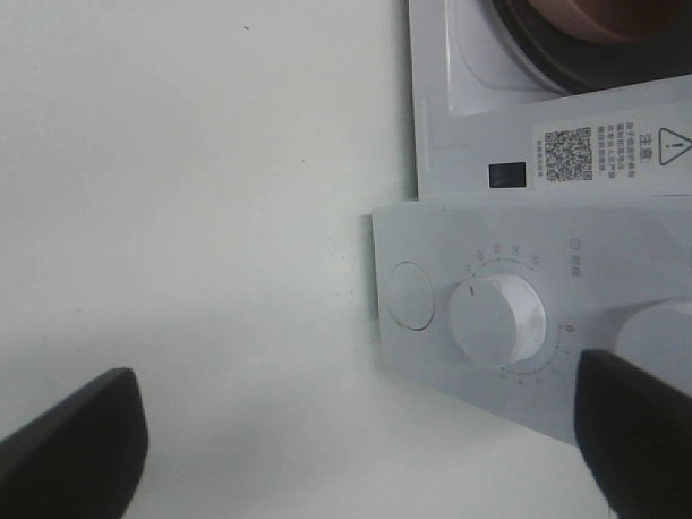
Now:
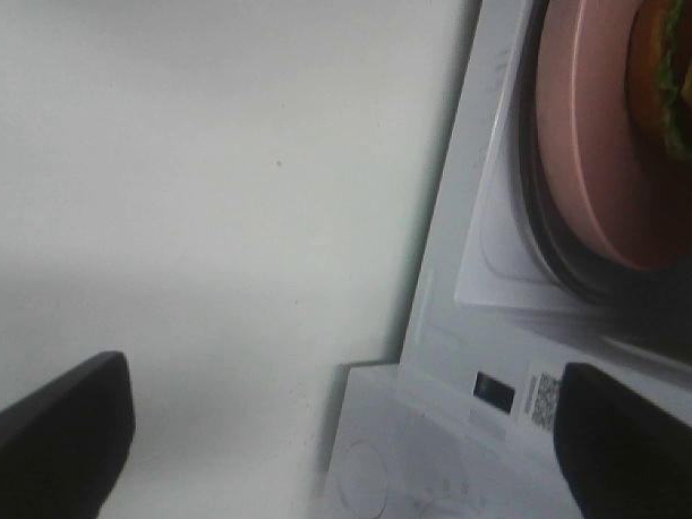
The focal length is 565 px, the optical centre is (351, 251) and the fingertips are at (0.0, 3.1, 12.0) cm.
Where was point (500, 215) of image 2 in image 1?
[476, 29]
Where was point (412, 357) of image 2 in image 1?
[428, 186]
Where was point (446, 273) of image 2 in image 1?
[439, 92]
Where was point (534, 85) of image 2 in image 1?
out of view
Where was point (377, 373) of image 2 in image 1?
[399, 206]
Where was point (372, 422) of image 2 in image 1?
[404, 243]
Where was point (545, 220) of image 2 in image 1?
[524, 26]
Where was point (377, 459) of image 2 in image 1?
[417, 271]
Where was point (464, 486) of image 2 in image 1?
[496, 246]
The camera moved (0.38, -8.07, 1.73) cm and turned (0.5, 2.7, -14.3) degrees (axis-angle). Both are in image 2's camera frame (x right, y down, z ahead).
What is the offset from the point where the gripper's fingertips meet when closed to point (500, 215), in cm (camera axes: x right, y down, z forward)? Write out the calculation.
Same point in image 1: (476, 29)
Lens distortion: small
With the camera's turn undone = (476, 29) rotated by (-0.5, -2.7, 14.3) degrees = (498, 71)
Disparity in y = 71 - 215 = -144 px
Pixels from centre = 71 - 251 = -180 px
Depth = (focal length * move down - pixels from centre * move ahead) / disparity = (565 * (-8.07) - (-180) * 1.73) / (-144) = (-4559.55 - (-311.4)) / (-144) = -4248.15 / (-144) = 29.5 cm
Right of the camera = (x - centre x) * depth / focal length = (500 - 351) * 29.5 / 565 = 7.8 cm
Down from the camera = (y - centre y) * depth / focal length = (215 - 251) * 29.5 / 565 = -1.9 cm
Offset = (right, down, depth) - fingertips = (7.8, -1.9, 29.5) - (0.0, 3.1, 12.0) = (7.8, -5.0, 17.5) cm
If I closed now, would that point be between the fingertips? no
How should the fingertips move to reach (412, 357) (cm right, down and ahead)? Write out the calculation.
Same point in image 1: (428, 186)
Lens distortion: small
With the camera's turn undone = (428, 186) rotated by (-0.5, -2.7, 14.3) degrees = (414, 209)
Disparity in y = 209 - 357 = -148 px
Pixels from centre = 209 - 251 = -42 px
Depth = (focal length * move down - pixels from centre * move ahead) / disparity = (565 * (-8.07) - (-42) * 1.73) / (-148) = (-4559.55 - (-72.66)) / (-148) = -4486.89 / (-148) = 30.3 cm
Right of the camera = (x - centre x) * depth / focal length = (412 - 351) * 30.3 / 565 = 3.3 cm
Down from the camera = (y - centre y) * depth / focal length = (357 - 251) * 30.3 / 565 = 5.7 cm
Offset = (right, down, depth) - fingertips = (3.3, 5.7, 30.3) - (0.0, 3.1, 12.0) = (3.3, 2.6, 18.3) cm
If I closed now, would that point be between the fingertips? no
